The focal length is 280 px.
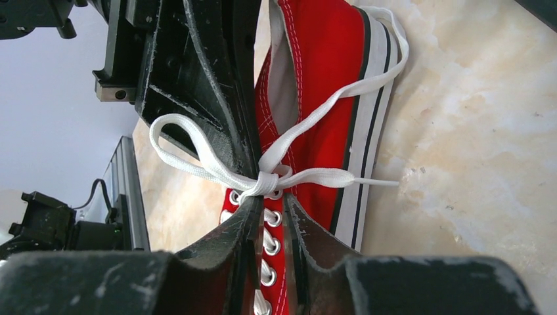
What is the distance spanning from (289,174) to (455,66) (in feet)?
0.337

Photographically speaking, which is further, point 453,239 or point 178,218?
point 178,218

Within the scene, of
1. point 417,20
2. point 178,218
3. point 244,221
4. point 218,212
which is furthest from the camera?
point 178,218

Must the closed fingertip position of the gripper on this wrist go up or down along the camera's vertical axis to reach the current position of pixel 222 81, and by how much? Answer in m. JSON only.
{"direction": "up", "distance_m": 0.058}

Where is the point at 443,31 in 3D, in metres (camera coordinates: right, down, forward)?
(0.091, -0.071, 0.155)

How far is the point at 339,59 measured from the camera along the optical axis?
15.4cm

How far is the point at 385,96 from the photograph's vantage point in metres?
0.162

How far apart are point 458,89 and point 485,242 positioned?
0.243 feet

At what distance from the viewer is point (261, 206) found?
0.130m

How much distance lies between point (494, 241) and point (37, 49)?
2.354 feet

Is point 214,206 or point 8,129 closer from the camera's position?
point 214,206

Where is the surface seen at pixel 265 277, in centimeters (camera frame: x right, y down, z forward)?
(-0.7, 6.4, 15.4)

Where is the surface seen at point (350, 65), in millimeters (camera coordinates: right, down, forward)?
(39, -50, 152)

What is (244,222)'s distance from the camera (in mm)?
99

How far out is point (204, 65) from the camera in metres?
0.134

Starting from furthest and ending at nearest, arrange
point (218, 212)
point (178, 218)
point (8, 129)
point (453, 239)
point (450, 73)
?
point (8, 129) → point (178, 218) → point (218, 212) → point (450, 73) → point (453, 239)

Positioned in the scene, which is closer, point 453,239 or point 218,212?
point 453,239

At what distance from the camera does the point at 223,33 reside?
0.139 metres

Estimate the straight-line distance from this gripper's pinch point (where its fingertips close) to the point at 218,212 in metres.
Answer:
0.140

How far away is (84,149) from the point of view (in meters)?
0.657

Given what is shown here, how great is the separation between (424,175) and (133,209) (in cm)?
46.0

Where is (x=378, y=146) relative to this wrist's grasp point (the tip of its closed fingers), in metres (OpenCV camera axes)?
(0.062, -0.028, 0.017)

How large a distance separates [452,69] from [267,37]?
0.201 metres

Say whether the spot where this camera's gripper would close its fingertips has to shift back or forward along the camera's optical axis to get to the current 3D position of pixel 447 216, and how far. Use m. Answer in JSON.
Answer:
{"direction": "back", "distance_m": 0.020}

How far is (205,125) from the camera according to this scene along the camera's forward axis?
153 mm

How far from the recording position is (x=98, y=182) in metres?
0.493

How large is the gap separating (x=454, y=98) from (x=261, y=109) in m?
0.101
